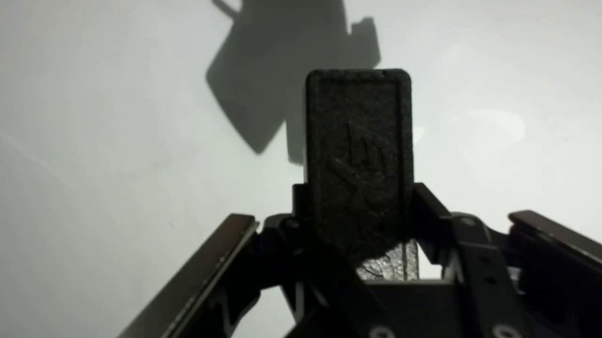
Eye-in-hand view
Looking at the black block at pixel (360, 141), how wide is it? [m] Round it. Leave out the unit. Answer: 0.05
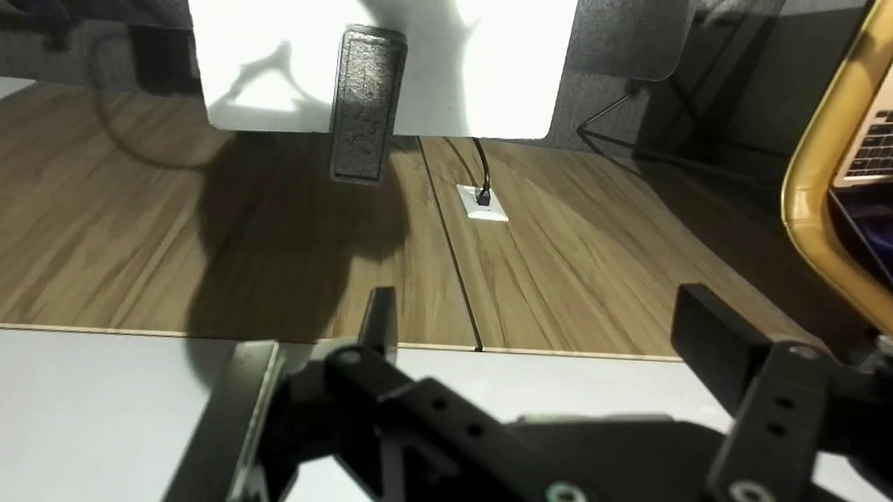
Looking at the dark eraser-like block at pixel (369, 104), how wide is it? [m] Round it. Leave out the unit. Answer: 0.05
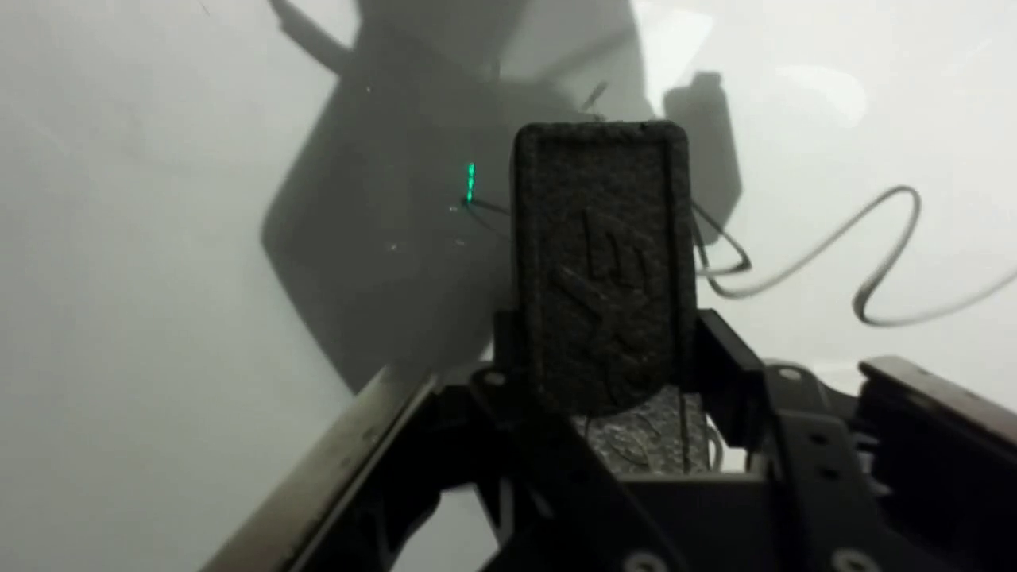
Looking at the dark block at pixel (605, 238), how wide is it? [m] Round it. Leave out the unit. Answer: 0.05
